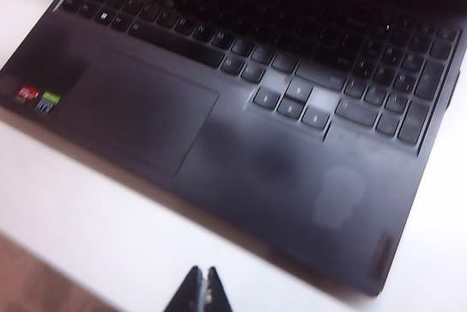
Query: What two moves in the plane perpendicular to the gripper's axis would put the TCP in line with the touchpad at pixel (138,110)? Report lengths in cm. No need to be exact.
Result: Left: 8 cm, down: 8 cm.
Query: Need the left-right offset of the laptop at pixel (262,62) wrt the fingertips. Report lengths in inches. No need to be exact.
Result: Right: 1 in.
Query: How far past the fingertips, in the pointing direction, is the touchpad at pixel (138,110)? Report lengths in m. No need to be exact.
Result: 0.21 m.
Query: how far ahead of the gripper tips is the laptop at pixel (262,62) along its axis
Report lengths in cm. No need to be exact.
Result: 24 cm.
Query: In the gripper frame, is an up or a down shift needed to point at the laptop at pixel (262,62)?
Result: Down.
